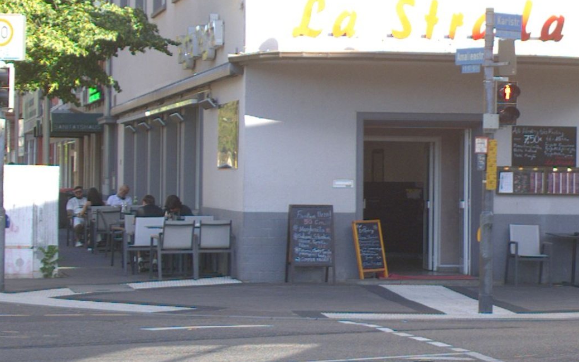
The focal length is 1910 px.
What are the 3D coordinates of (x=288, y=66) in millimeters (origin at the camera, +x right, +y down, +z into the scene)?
(-10, -1632, 27360)

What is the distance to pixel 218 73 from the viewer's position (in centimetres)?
3008

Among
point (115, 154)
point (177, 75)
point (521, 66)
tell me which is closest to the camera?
point (521, 66)

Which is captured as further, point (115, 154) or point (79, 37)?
point (115, 154)

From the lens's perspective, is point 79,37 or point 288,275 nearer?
point 288,275

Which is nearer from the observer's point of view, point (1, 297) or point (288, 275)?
point (1, 297)

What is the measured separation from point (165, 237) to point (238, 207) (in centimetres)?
125

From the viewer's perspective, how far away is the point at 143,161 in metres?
43.4

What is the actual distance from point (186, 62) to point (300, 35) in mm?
8315

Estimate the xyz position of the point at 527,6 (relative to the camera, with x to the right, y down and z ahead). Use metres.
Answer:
(3.50, -2.54, 27.99)

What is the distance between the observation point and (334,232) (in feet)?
88.6

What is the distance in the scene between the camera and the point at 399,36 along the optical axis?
2766cm

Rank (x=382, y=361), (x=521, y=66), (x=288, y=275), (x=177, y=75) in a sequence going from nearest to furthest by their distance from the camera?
(x=382, y=361), (x=521, y=66), (x=288, y=275), (x=177, y=75)

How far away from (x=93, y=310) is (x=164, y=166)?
51.1 feet

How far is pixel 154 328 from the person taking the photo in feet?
64.4

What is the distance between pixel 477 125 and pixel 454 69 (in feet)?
3.02

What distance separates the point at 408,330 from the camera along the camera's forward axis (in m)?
19.9

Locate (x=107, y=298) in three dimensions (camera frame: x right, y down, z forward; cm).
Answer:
(-231, 148, 2441)

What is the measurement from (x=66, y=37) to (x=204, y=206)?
4.91 meters

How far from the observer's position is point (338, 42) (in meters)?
27.5

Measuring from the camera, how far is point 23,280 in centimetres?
2779

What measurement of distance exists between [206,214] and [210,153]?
2432mm

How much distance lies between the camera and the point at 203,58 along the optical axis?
3227 cm
